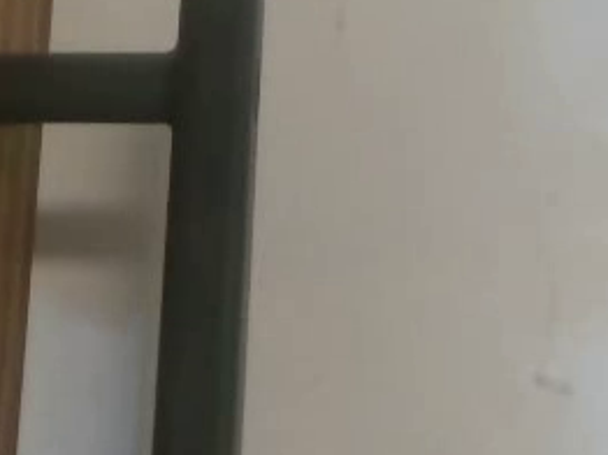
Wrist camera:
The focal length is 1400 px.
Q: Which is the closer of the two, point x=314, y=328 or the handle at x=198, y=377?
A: I'd say the handle at x=198, y=377.
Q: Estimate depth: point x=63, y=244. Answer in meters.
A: 0.330 m, roughly.
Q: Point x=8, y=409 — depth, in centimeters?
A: 30.7 cm or so.
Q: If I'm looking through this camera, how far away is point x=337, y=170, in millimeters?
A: It's roughly 329 mm from the lens.
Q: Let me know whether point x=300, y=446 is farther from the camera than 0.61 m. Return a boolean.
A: false
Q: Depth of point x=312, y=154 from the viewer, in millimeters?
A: Estimated at 331 mm.
